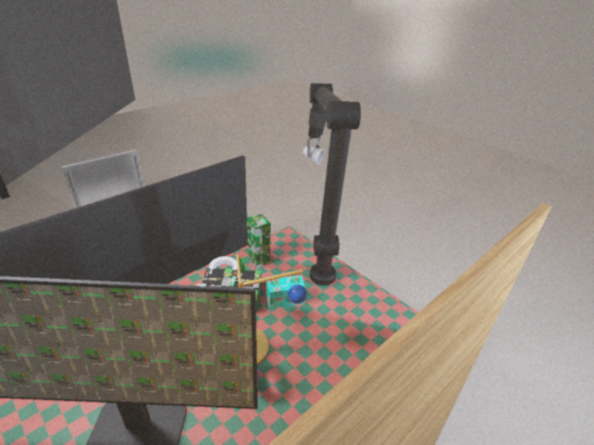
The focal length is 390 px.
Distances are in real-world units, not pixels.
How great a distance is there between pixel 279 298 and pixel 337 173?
0.47 meters

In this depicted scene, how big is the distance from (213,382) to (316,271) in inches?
27.00

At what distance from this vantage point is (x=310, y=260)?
1.57m

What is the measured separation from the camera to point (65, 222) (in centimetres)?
140.7

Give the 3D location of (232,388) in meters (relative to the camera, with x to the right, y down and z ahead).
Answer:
(-0.141, 0.364, 0.858)

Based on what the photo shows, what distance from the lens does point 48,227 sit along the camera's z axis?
137.6 centimetres

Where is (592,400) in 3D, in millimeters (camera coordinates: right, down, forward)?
(1575, 952, 2090)

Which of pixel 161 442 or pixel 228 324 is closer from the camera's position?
pixel 228 324

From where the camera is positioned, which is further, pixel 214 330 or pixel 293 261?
pixel 293 261

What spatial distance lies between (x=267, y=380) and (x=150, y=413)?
12.47 inches

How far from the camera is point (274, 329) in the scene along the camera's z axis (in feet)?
4.19

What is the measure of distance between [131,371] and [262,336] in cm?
47.4

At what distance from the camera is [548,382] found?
7.122 ft

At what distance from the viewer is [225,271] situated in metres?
1.41

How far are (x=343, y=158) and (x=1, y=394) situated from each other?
1.03 metres

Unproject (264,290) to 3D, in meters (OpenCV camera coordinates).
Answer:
(-0.119, 0.247, 1.420)

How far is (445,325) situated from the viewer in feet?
2.39

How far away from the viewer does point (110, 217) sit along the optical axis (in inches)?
59.84

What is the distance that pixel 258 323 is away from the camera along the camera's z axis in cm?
129.5

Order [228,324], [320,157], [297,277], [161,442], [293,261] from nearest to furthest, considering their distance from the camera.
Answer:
[228,324] → [161,442] → [297,277] → [293,261] → [320,157]

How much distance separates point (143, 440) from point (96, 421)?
13.9cm

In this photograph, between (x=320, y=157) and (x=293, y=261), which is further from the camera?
(x=320, y=157)

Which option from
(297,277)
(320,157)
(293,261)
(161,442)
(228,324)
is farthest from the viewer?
(320,157)
